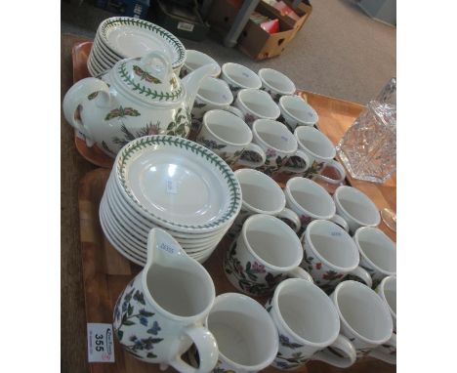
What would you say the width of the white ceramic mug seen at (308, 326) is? 81 millimeters
